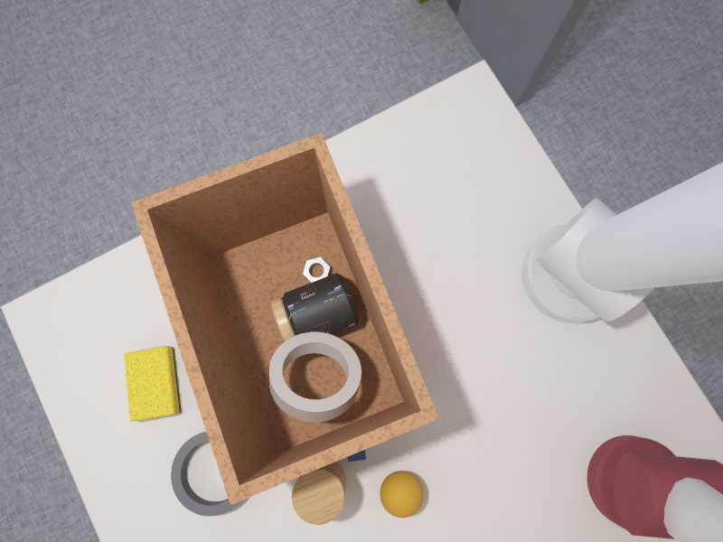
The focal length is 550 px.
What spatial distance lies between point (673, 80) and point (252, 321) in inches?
65.38

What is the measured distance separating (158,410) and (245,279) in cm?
19.8

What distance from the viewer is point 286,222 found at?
73.7cm

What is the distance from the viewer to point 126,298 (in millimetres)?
745

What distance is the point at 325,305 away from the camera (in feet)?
2.186

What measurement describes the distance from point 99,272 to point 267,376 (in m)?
0.272

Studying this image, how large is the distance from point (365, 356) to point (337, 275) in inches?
4.67

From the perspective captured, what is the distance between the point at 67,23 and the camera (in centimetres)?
179.1

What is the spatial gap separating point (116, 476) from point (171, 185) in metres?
1.144

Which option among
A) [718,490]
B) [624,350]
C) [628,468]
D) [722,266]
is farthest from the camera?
[624,350]

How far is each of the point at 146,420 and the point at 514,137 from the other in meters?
0.632

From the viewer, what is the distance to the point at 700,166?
169.0cm

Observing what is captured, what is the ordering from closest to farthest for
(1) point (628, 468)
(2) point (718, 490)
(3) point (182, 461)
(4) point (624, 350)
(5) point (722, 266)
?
1. (5) point (722, 266)
2. (2) point (718, 490)
3. (1) point (628, 468)
4. (3) point (182, 461)
5. (4) point (624, 350)

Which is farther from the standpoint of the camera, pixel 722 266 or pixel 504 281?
pixel 504 281

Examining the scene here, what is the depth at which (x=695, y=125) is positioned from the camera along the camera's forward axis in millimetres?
1717

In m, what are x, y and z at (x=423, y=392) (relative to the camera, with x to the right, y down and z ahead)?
(0.057, 0.111, 0.505)

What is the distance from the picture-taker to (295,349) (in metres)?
0.651

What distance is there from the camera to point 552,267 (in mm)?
642

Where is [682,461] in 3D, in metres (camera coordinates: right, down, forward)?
(0.345, 0.205, 0.593)

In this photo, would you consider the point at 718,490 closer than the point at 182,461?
Yes

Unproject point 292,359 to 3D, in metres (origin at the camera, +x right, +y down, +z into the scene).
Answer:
(-0.083, 0.106, 0.660)

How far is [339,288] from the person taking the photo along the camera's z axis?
672 millimetres

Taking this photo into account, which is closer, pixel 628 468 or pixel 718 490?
pixel 718 490
